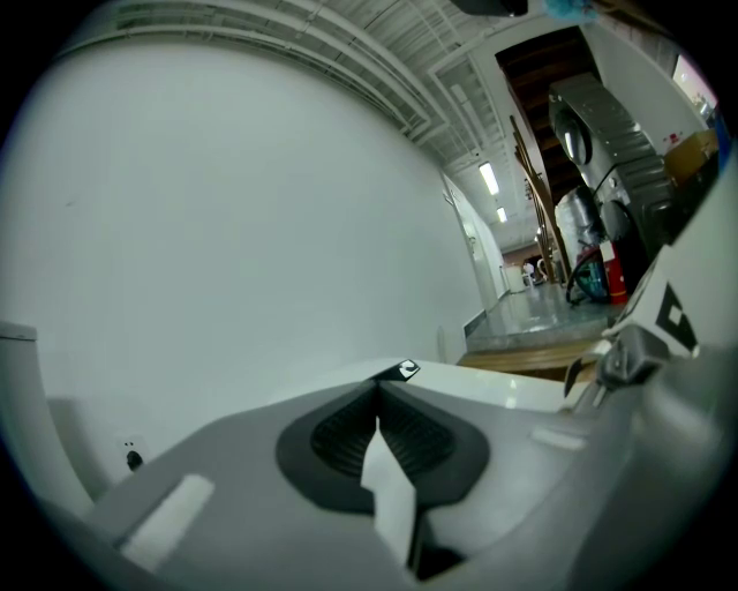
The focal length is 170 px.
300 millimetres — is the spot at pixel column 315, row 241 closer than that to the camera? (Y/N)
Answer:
N
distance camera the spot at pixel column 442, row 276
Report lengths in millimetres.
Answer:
Seen from the camera, the spot at pixel column 442, row 276 lies at a depth of 1111 millimetres.
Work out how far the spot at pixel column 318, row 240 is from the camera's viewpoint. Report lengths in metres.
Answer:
The spot at pixel column 318, row 240 is at a depth of 0.530 metres.
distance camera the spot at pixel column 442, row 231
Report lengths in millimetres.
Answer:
The spot at pixel column 442, row 231 has a depth from the camera of 1340 millimetres.
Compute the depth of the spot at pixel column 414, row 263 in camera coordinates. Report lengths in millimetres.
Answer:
From the lens, the spot at pixel column 414, row 263 is about 901 millimetres away.
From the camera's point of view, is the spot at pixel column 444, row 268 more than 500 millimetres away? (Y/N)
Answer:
Y
